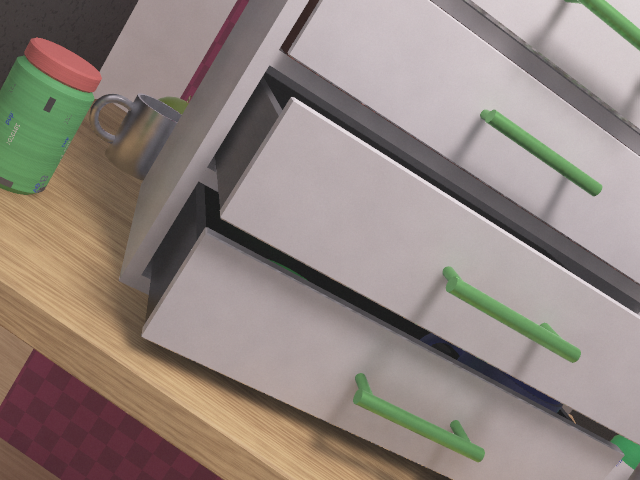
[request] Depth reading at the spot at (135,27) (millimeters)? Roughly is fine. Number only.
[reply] 3138
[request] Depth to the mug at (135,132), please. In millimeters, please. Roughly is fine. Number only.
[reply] 770
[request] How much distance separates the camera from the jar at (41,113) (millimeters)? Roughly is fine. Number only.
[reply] 544
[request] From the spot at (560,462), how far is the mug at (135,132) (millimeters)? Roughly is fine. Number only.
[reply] 533
